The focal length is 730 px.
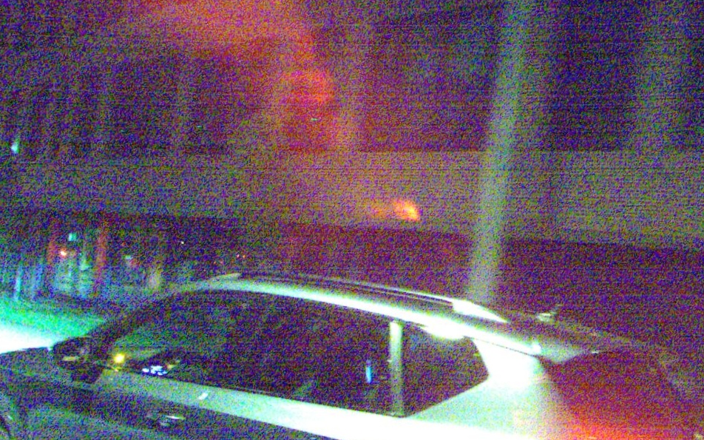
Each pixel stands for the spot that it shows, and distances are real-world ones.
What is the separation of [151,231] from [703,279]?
18680 mm

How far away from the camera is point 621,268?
14063mm

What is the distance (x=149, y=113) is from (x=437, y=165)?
37.6 ft

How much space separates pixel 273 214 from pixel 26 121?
18.8 meters

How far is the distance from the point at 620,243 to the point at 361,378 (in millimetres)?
11631

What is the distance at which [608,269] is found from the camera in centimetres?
1479

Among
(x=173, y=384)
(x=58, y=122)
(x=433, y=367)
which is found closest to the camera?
(x=173, y=384)

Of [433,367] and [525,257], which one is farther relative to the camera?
[525,257]

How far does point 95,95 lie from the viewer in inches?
1025

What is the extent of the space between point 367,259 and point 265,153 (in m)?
4.99

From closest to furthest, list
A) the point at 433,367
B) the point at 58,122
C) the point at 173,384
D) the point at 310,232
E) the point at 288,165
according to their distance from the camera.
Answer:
1. the point at 173,384
2. the point at 433,367
3. the point at 288,165
4. the point at 310,232
5. the point at 58,122

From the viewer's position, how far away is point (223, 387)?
328 cm

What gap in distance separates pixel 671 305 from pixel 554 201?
322 cm

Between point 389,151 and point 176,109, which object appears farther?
point 176,109

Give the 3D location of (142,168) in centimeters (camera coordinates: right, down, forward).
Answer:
(-602, -135, 2272)

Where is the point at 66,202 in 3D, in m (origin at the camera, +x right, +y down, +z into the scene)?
(-9.45, -0.47, 26.23)

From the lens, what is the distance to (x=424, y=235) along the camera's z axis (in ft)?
56.4

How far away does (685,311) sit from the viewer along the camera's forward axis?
13376 millimetres

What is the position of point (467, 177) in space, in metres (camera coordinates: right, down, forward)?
(2.31, -0.79, 14.46)

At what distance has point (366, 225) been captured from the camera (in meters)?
17.6

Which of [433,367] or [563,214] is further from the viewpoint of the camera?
[563,214]

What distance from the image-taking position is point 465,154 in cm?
1460

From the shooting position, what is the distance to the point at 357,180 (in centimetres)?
1646
